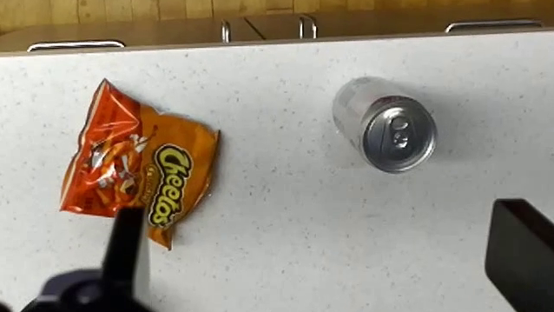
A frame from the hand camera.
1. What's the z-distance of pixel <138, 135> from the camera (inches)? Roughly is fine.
That's 20 in.
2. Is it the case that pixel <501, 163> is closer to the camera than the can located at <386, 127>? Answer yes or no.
No
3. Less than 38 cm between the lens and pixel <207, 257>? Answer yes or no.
No
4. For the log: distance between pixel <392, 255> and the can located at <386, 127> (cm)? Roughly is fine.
That's roughly 18 cm.
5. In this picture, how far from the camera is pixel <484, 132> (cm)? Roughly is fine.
Somewhere near 60 cm.
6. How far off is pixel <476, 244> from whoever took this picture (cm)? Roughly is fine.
Somewhere near 62 cm.
